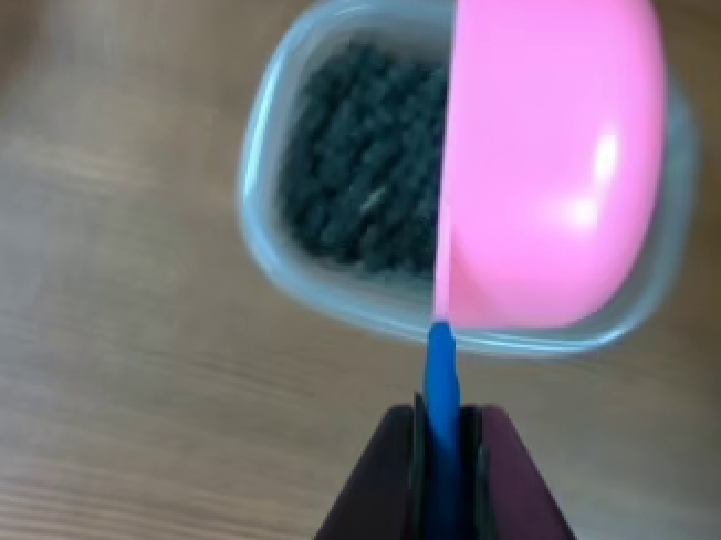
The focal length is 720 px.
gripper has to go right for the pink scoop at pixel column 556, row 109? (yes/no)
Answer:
Yes.
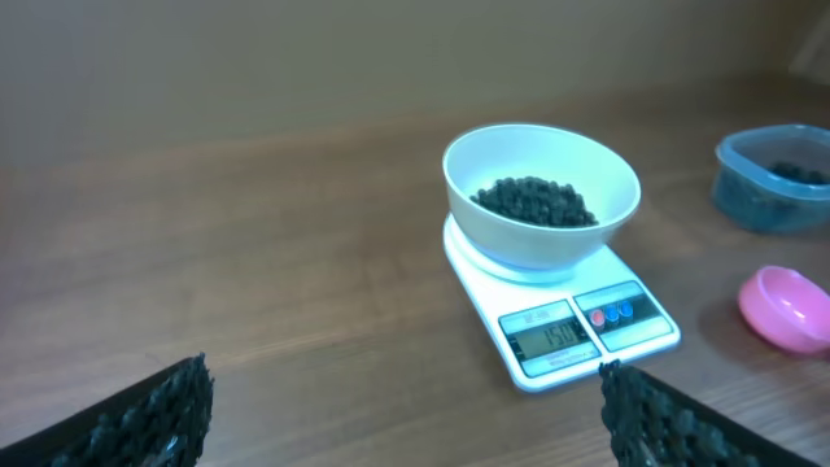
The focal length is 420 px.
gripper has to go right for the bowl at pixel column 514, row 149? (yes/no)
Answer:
Yes.
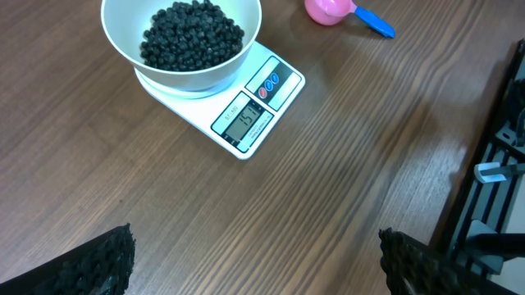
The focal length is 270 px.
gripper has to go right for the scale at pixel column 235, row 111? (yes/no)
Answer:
No.
